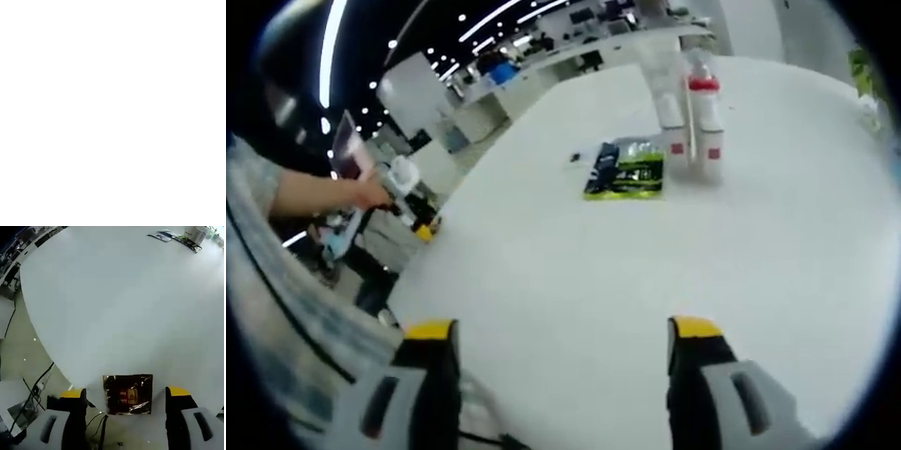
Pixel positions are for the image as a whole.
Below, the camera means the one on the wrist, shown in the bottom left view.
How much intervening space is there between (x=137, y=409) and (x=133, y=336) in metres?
0.103

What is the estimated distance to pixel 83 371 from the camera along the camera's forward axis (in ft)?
0.426

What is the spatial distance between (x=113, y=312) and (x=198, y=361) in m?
0.149

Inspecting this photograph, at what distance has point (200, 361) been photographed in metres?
0.104

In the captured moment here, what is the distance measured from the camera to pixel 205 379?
0.097 m

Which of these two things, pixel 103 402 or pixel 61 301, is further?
pixel 61 301

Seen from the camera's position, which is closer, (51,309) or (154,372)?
(154,372)

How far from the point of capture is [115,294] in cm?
13.7

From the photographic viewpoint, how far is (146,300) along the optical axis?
0.423 feet

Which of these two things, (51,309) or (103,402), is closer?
(103,402)

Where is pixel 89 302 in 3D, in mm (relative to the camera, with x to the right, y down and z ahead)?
(-35, -53, 141)

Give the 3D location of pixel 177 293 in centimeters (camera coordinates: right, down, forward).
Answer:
(10.2, -7.6, 12.3)

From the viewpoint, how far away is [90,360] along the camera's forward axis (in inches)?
5.12

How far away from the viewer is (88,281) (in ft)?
0.486

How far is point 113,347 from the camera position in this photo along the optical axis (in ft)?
0.419

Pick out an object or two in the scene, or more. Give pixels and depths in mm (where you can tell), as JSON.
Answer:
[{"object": "green-and-black packet", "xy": [187, 241]}, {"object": "dark foil sachet", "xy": [128, 394], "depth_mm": 115}, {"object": "small dark packet", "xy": [160, 236]}]

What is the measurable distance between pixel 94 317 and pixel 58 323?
2.64 inches

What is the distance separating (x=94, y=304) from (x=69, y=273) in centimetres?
11.1
